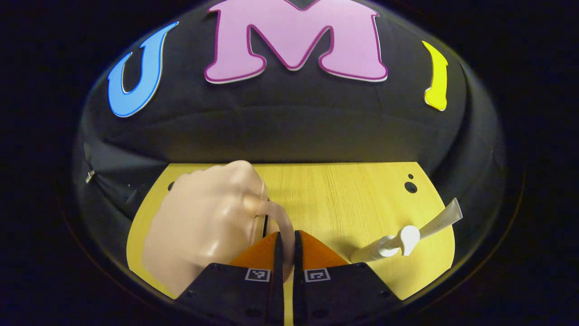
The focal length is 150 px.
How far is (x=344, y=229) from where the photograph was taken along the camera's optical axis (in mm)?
300

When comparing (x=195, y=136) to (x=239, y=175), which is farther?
(x=195, y=136)

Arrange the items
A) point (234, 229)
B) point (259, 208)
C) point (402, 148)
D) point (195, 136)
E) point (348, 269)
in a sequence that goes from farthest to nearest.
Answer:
1. point (402, 148)
2. point (195, 136)
3. point (259, 208)
4. point (234, 229)
5. point (348, 269)

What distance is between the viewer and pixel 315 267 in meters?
0.072

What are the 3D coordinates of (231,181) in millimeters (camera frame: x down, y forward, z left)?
(23, 179, 79)

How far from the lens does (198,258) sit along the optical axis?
0.092m

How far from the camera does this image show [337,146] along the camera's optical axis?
0.387m

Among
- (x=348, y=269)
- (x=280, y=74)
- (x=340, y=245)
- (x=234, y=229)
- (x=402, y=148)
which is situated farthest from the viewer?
(x=402, y=148)

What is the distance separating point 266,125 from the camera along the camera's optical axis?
322 mm

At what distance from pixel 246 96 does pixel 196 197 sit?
0.228 meters

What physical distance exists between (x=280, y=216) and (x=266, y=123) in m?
0.245

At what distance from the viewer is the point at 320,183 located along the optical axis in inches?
16.46

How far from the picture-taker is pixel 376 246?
158 millimetres

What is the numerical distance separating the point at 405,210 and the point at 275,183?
1.317ft

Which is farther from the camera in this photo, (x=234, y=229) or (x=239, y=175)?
(x=239, y=175)

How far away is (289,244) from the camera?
112 millimetres

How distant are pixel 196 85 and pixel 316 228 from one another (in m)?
0.446

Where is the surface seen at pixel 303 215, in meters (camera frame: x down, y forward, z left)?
(0.136, 0.339, -0.027)

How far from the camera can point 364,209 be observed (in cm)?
33.6

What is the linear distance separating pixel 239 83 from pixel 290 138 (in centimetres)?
19.4

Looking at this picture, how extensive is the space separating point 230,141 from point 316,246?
349 millimetres

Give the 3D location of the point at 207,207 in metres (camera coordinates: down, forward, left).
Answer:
(0.056, 0.146, 0.101)

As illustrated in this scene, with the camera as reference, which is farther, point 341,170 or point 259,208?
point 341,170
